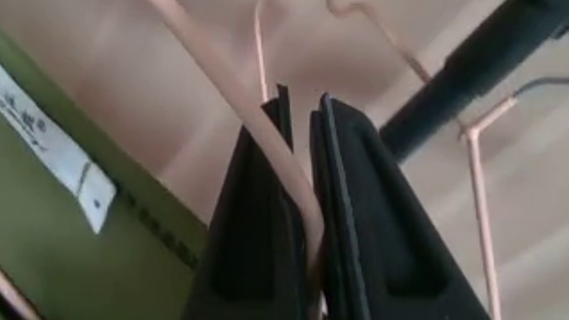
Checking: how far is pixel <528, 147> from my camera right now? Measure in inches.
30.8
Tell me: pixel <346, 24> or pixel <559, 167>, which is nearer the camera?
pixel <346, 24>
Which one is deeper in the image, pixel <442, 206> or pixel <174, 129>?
pixel <442, 206>
